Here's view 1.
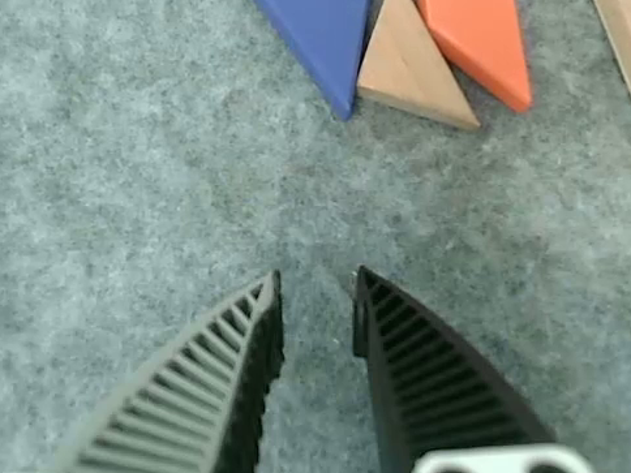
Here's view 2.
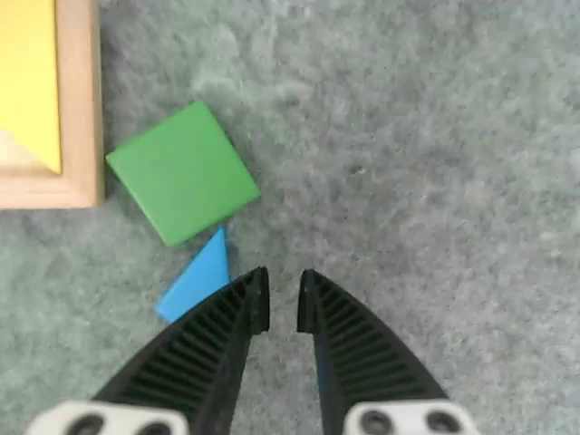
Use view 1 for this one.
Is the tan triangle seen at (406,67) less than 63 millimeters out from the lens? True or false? false
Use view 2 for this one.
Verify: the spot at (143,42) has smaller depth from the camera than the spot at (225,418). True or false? false
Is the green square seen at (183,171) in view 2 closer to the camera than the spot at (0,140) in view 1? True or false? true
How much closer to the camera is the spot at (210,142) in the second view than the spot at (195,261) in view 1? 22 millimeters
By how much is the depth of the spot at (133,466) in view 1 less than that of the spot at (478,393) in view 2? 79 millimeters
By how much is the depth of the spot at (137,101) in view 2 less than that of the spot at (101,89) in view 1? 27 millimeters
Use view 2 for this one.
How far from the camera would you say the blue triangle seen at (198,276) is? roughly 133 millimeters
